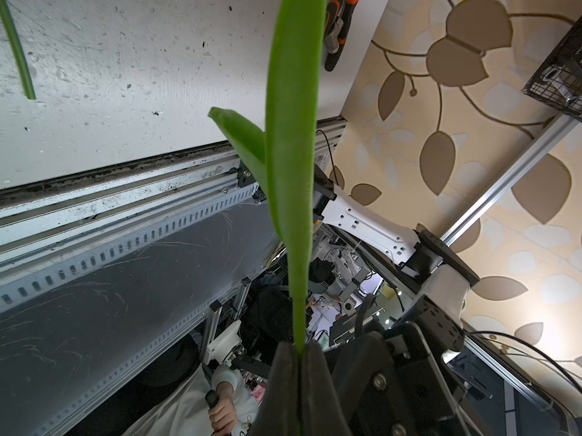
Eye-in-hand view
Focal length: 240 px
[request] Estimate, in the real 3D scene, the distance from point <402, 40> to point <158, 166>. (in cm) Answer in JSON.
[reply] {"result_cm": 61.0}
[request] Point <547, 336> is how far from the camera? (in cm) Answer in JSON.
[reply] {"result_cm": 58.4}
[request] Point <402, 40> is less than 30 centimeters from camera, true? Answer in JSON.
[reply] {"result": false}
